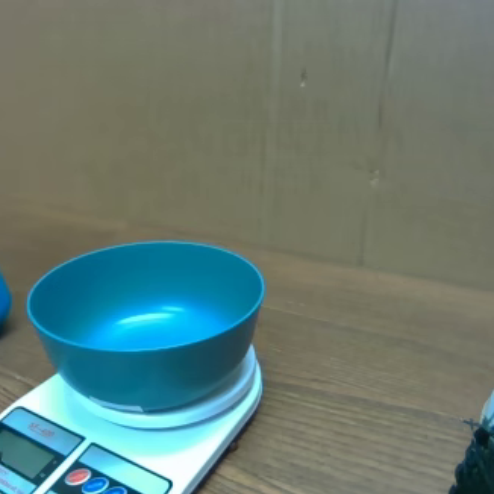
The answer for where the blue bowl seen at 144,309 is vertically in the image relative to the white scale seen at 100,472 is up.
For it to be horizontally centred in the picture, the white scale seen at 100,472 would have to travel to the right.
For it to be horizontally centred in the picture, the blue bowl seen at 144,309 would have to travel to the right.
